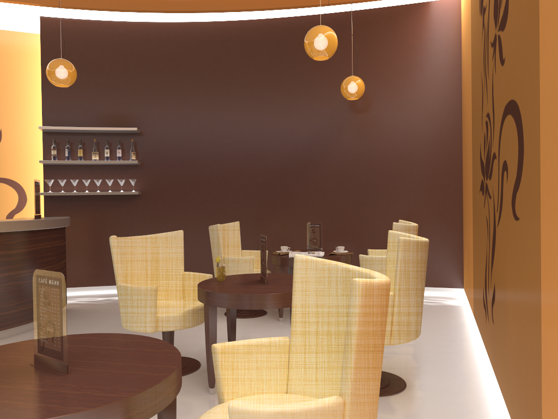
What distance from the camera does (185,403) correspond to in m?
2.99

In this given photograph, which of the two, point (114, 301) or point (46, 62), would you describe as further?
point (46, 62)

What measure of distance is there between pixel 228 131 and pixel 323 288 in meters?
5.16

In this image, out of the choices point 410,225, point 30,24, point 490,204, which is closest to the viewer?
point 490,204

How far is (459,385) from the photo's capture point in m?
3.22

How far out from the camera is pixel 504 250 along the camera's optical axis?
2647 mm

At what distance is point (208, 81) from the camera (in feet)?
22.4

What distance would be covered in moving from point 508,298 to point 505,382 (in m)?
0.50

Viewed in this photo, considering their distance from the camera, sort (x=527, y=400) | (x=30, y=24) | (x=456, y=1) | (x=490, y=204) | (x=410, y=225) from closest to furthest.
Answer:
(x=527, y=400) → (x=490, y=204) → (x=410, y=225) → (x=456, y=1) → (x=30, y=24)

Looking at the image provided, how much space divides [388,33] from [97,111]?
13.4 feet

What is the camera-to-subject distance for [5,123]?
23.1 feet

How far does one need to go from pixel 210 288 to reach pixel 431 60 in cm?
461

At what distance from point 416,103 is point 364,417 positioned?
5487 mm

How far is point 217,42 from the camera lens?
6.82 meters

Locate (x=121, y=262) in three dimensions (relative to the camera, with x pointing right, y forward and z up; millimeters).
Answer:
(-1174, 3609, -397)

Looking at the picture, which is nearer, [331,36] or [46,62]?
[331,36]

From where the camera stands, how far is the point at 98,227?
6746mm

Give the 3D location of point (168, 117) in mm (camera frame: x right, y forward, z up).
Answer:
(-1569, 6839, 1307)

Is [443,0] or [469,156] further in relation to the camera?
[443,0]

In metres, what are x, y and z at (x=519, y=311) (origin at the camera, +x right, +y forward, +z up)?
(1.10, 2.21, -0.47)

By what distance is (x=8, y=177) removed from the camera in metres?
7.07

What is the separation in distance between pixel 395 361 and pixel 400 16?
460cm

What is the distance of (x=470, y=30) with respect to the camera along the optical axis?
4.76 m
